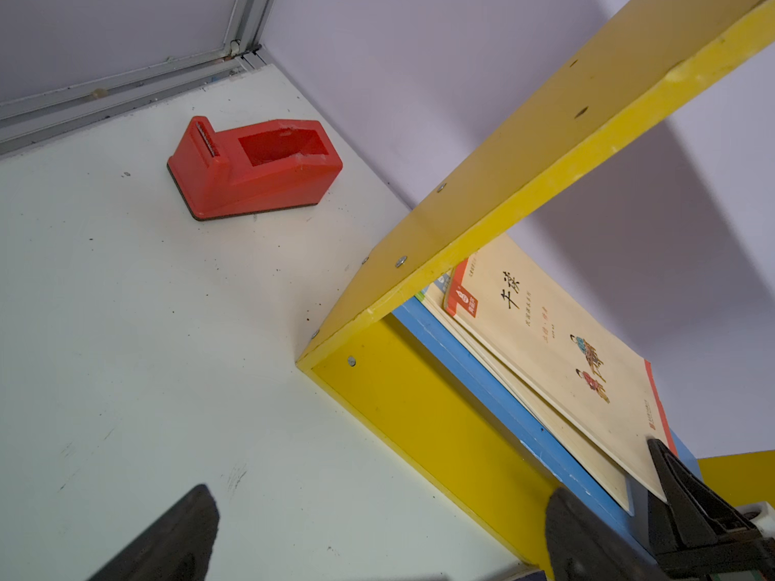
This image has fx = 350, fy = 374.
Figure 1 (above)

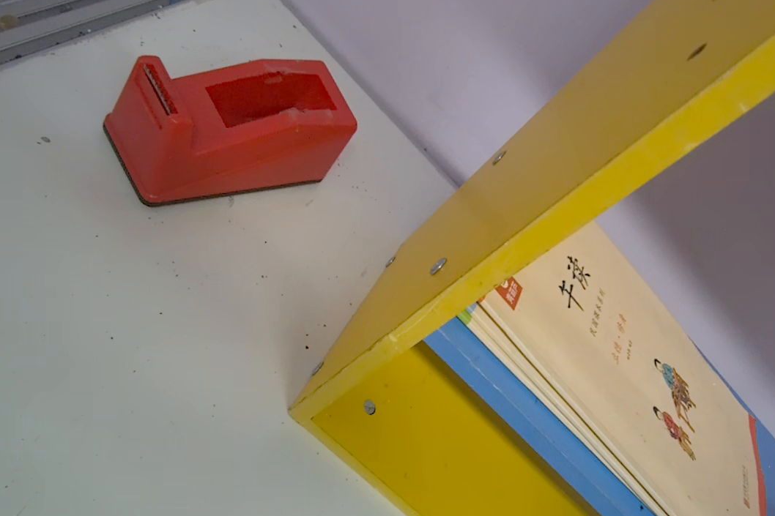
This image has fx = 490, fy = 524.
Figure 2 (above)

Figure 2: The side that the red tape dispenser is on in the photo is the left.
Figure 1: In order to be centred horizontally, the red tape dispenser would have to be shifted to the right.
